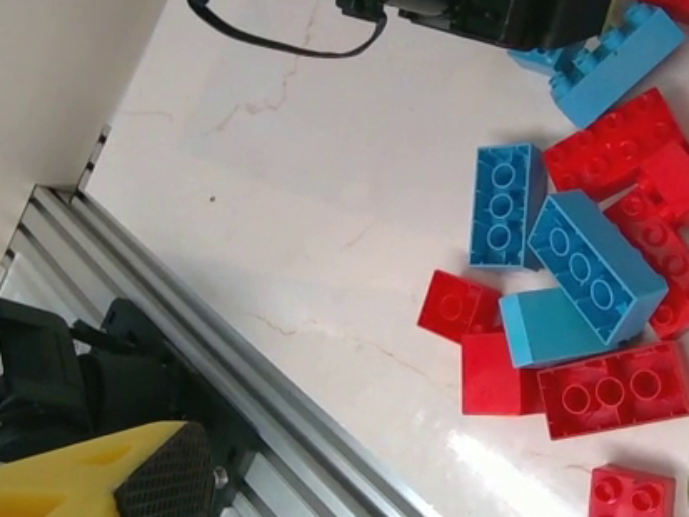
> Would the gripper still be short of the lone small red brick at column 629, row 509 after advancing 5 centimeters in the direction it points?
yes
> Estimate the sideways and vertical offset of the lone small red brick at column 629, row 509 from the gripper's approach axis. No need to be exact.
8 centimeters right, 16 centimeters down.
